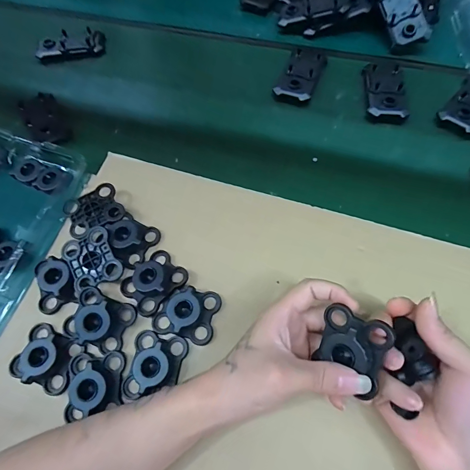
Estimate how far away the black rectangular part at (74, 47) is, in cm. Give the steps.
Opposite edges: (37, 49), (106, 40)
Actual span ~ 11.2 cm
Span in the image = sqrt((106 - 37)**2 + (49 - 40)**2) = 70 px
Focal length ~ 320 px
Distance = focal length * actual span / span in the image = 320 * 11.2 / 70 = 51.2 cm
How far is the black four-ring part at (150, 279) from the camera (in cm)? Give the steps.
Opposite edges: (139, 313), (184, 268)
Actual span ~ 6.3 cm
Span in the image = sqrt((184 - 139)**2 + (313 - 268)**2) = 64 px
Distance = focal length * actual span / span in the image = 320 * 6.3 / 64 = 31.5 cm
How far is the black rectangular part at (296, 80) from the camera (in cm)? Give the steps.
Opposite edges: (312, 49), (288, 102)
Actual span ~ 8.5 cm
Span in the image = sqrt((312 - 288)**2 + (102 - 49)**2) = 58 px
Distance = focal length * actual span / span in the image = 320 * 8.5 / 58 = 46.9 cm
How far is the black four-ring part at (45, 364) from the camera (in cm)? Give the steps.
Opposite edges: (59, 332), (25, 384)
Actual span ~ 5.7 cm
Span in the image = sqrt((59 - 25)**2 + (384 - 332)**2) = 62 px
Distance = focal length * actual span / span in the image = 320 * 5.7 / 62 = 29.4 cm
